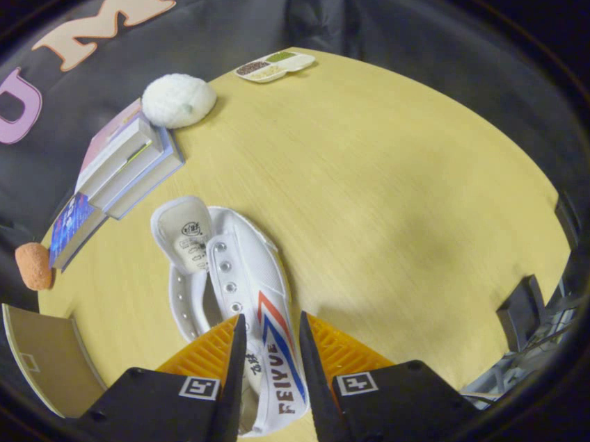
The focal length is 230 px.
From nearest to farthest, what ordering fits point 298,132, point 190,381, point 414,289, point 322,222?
point 190,381, point 414,289, point 322,222, point 298,132

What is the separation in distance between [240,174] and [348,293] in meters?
0.21

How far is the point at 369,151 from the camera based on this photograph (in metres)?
0.26

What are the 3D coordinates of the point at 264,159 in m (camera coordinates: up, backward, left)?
(0.095, -0.293, 0.039)

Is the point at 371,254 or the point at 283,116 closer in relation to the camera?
the point at 371,254

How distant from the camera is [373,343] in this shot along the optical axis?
17.2cm

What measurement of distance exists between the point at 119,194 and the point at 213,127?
0.711 ft

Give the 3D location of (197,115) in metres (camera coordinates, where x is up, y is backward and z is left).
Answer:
(0.233, -0.361, 0.176)

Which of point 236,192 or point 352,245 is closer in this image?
point 352,245

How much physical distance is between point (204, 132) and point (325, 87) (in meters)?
0.23

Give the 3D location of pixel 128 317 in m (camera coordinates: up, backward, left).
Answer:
(-0.169, -0.249, 0.252)

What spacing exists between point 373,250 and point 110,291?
1.332ft

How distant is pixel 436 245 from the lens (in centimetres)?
19.6

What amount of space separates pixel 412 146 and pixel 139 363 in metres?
0.52

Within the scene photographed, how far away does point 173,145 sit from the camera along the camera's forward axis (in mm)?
334

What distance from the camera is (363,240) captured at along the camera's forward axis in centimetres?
21.6

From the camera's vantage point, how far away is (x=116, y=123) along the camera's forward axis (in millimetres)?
355

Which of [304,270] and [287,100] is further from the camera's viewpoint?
[287,100]

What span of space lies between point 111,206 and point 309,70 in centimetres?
47.7

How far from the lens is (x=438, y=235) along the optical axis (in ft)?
0.65

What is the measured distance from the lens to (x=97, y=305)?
0.886 ft

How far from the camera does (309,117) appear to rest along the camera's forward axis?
1.016ft

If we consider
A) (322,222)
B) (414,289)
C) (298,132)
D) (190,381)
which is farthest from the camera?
(298,132)
